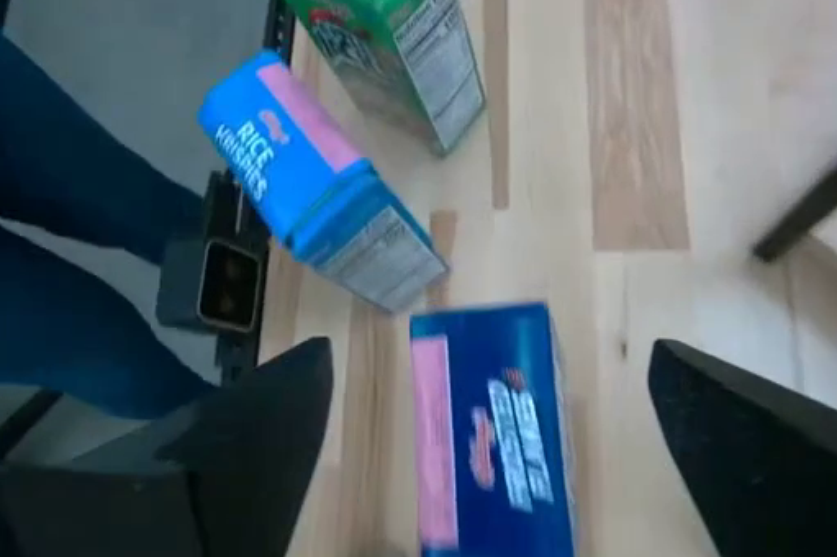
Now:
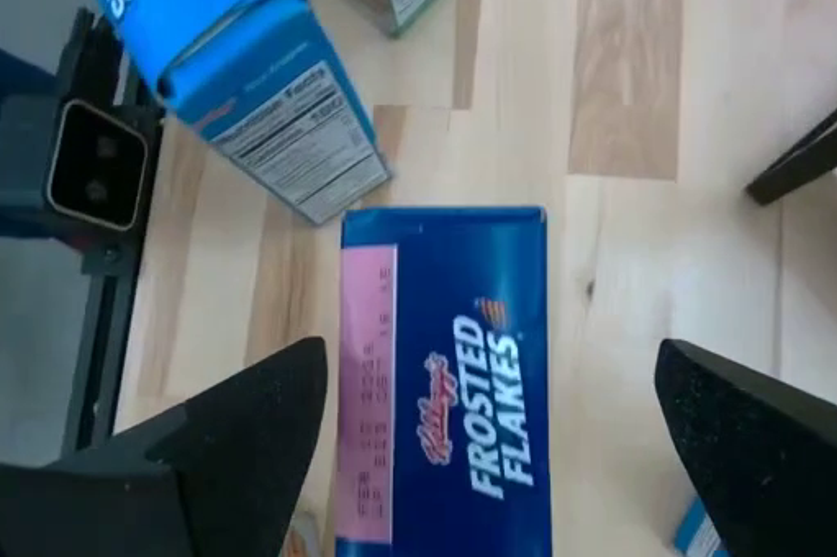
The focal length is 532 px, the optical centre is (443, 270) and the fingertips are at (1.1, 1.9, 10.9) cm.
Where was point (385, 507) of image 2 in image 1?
[452, 521]
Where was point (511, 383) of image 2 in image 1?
[530, 424]
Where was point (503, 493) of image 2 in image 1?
[532, 508]
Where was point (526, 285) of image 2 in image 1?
[538, 357]
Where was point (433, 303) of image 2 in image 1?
[474, 373]
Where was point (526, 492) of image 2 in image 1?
[549, 506]
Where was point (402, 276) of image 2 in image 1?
[451, 356]
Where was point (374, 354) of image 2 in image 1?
[437, 413]
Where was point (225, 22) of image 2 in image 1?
[325, 197]
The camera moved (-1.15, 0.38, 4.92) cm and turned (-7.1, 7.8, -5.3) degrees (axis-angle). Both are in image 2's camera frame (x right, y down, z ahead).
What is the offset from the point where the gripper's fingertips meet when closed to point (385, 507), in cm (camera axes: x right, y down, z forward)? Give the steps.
In image 1: (452, 521)
Lens distortion: small
Corrected for the turn = (452, 521) rotated by (7.1, -7.8, 5.3) degrees = (361, 443)
Shift in y = 443 - 507 = -64 px
Pixels from centre = 443 - 270 = 173 px
Depth = (focal length * move down - pixels from centre * move ahead) / shift = (532 * 0.38 - 173 * 4.92) / (-64) = (202.16 - 851.16) / (-64) = -649 / (-64) = 10.1 cm
Right of the camera = (x - centre x) * depth / focal length = (385 - 443) * 10.1 / 532 = -1.1 cm
Down from the camera = (y - centre y) * depth / focal length = (507 - 270) * 10.1 / 532 = 4.5 cm
Offset = (right, down, depth) - fingertips = (-1.1, 4.5, 10.1) - (1.1, 1.9, 10.9) = (-2.2, 2.6, -0.8) cm
If I closed now, would that point be between the fingertips? no
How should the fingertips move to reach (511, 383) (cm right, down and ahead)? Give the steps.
In image 1: (530, 424)
Lens distortion: small
Corrected for the turn = (530, 424) rotated by (7.1, -7.8, 5.3) degrees = (444, 357)
Shift in x = 444 - 511 = -67 px
Pixels from centre = 444 - 443 = 1 px
Depth = (focal length * move right - pixels from centre * move ahead) / shift = (532 * (-1.15) - 1 * 4.92) / (-67) = (-611.8 - 4.92) / (-67) = -616.72 / (-67) = 9.2 cm
Right of the camera = (x - centre x) * depth / focal length = (511 - 443) * 9.2 / 532 = 1.2 cm
Down from the camera = (y - centre y) * depth / focal length = (383 - 270) * 9.2 / 532 = 2.0 cm
Offset = (right, down, depth) - fingertips = (1.2, 2.0, 9.2) - (1.1, 1.9, 10.9) = (0.1, 0.1, -1.7) cm
If I closed now, would that point be between the fingertips? yes
